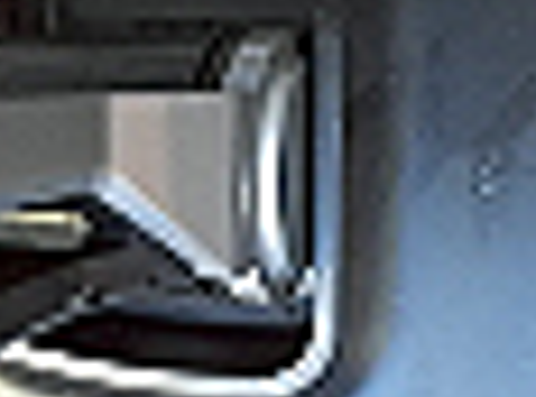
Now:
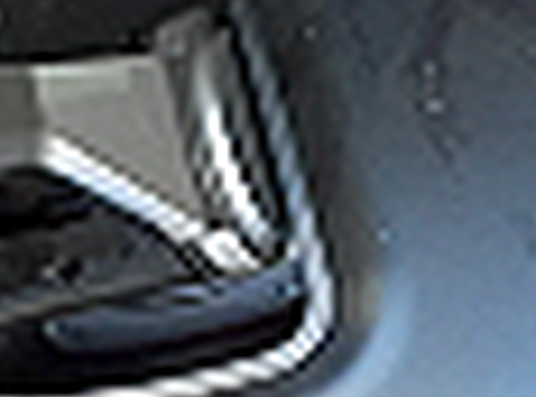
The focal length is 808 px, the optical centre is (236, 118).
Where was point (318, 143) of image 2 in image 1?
[364, 194]
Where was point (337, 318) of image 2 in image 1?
[333, 362]
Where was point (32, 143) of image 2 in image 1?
[92, 174]
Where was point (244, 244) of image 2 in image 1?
[263, 282]
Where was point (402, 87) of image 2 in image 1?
[463, 162]
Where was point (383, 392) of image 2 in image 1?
out of view
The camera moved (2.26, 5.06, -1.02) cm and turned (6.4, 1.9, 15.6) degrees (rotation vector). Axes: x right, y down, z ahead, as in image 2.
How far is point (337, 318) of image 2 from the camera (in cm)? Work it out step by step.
Same point in image 1: (333, 362)
Lens distortion: small
With the camera's turn undone = (333, 362) rotated by (-6.4, -1.9, -15.6) degrees = (386, 428)
Parallax in y = 428 − 318 = 110 px
Pixels from centre = 428 − 118 = 310 px
Depth = (focal length × move down − pixels from centre × move ahead) ÷ parallax = (808 × 5.06 − 310 × (-1.02)) ÷ 110 = (4088.48 − (-316.2)) ÷ 110 = 4404.68 ÷ 110 = 40.0 cm
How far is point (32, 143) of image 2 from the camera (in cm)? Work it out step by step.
Same point in image 1: (92, 174)
Lens distortion: small
With the camera's turn undone = (92, 174) rotated by (-6.4, -1.9, -15.6) degrees = (95, 307)
Parallax in y = 307 − 143 = 164 px
Pixels from centre = 307 − 118 = 189 px
Depth = (focal length × move down − pixels from centre × move ahead) ÷ parallax = (808 × 5.06 − 189 × (-1.02)) ÷ 164 = (4088.48 − (-192.78)) ÷ 164 = 4281.26 ÷ 164 = 26.1 cm
